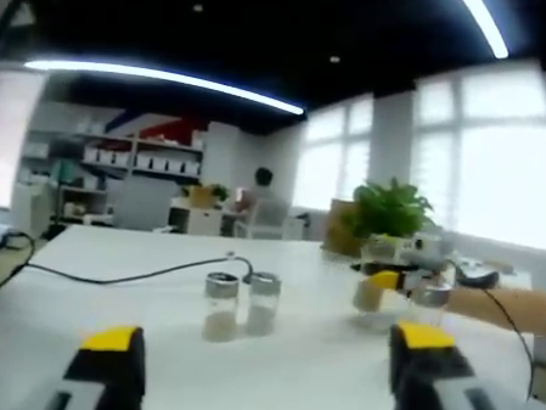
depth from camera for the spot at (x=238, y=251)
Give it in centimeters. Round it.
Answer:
93 centimeters.
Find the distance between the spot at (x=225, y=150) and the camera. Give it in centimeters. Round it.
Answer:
540 centimeters.
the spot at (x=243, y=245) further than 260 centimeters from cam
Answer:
No.
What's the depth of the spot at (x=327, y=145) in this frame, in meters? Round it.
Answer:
4.00 meters.
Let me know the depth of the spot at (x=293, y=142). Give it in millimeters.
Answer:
4913 millimeters.
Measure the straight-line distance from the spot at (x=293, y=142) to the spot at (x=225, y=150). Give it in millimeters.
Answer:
1519 millimeters.
